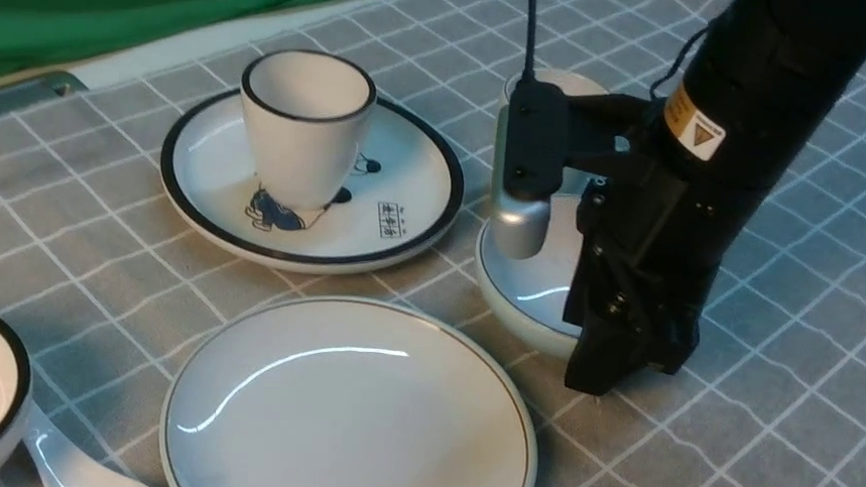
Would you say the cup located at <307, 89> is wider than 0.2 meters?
Nope.
